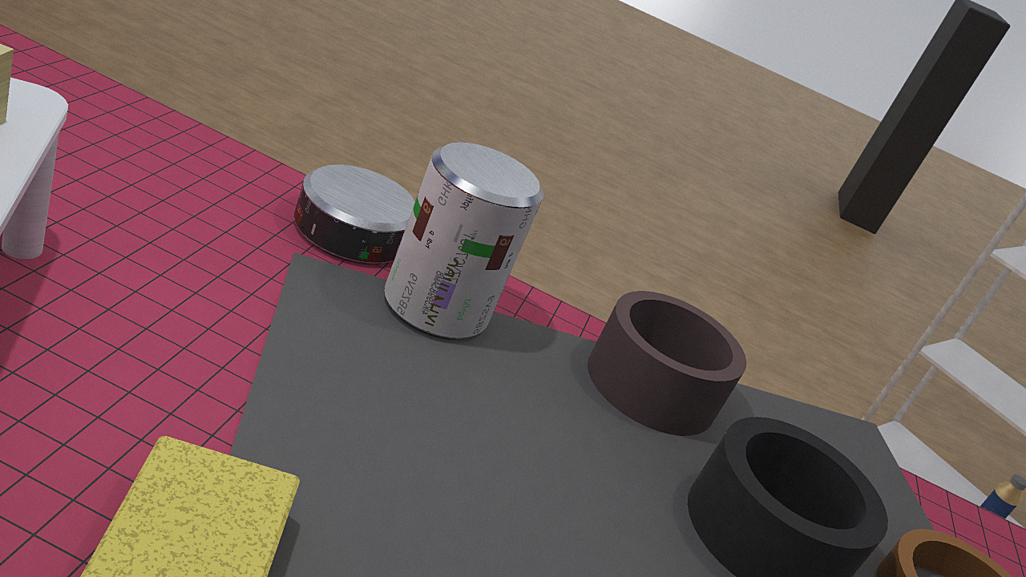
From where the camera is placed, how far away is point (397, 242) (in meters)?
0.663

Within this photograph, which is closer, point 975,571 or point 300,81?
point 975,571

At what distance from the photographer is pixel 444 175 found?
57.0 centimetres

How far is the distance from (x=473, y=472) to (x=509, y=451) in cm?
3.3

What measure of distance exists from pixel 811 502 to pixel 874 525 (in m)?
0.058

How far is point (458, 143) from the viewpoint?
60.7 centimetres

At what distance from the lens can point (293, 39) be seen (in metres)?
2.742

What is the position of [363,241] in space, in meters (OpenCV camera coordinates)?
(-0.101, -0.032, 0.647)

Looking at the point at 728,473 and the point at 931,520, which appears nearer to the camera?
the point at 728,473

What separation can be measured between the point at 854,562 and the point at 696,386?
0.459 ft

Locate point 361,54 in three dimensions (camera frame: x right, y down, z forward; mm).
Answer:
(-451, -700, 2848)

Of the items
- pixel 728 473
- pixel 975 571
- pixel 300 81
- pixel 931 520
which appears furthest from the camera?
pixel 300 81

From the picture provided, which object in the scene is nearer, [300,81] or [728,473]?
[728,473]

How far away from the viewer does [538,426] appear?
1.903 ft

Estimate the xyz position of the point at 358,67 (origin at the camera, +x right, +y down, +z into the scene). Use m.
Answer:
(-0.445, -0.636, 2.747)

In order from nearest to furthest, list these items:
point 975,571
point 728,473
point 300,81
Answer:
point 728,473
point 975,571
point 300,81

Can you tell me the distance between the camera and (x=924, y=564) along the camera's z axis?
0.603m

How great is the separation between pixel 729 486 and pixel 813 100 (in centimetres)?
435.0

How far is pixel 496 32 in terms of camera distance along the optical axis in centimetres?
355.4

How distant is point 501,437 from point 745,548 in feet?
0.492

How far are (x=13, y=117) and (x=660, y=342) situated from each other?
0.434 meters

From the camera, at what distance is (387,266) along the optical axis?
0.673 m

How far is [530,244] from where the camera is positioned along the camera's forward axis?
7.272ft
